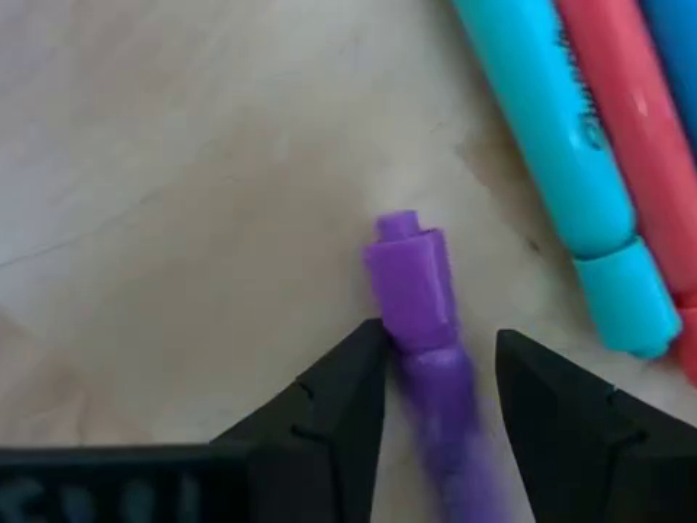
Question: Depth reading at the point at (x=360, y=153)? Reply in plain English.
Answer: 10.5 cm.

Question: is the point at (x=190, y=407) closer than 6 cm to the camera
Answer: No.

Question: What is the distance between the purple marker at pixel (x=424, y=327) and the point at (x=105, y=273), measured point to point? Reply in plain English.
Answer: 6.7 cm or so.

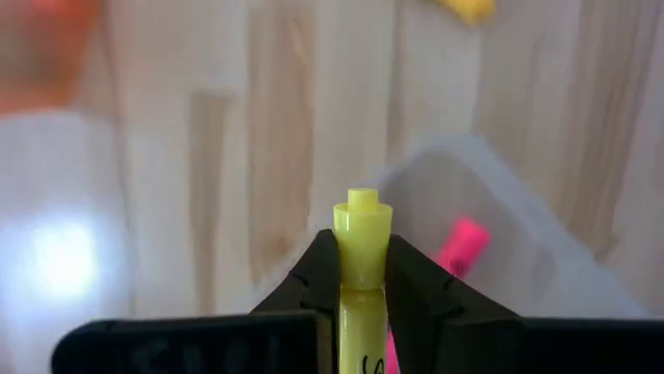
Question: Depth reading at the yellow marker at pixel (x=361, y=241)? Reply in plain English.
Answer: 9.5 cm.

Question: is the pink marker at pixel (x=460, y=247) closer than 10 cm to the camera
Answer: No.

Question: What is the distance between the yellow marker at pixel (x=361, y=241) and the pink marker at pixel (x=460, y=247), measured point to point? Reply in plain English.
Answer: 12.1 cm or so.

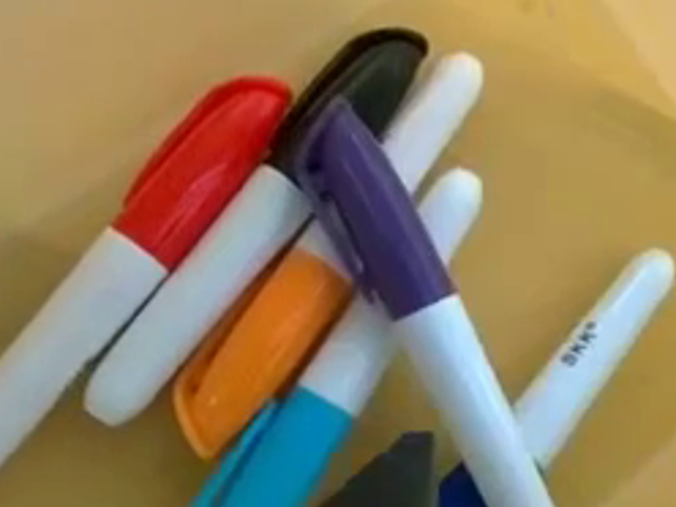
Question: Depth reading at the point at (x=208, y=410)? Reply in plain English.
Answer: 15.4 cm.

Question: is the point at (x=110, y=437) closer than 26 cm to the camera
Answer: Yes.

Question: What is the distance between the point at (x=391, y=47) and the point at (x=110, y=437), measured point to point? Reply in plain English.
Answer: 8.6 cm or so.

